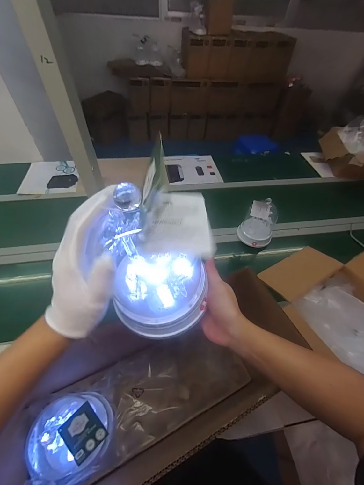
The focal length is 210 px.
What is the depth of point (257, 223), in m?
0.844
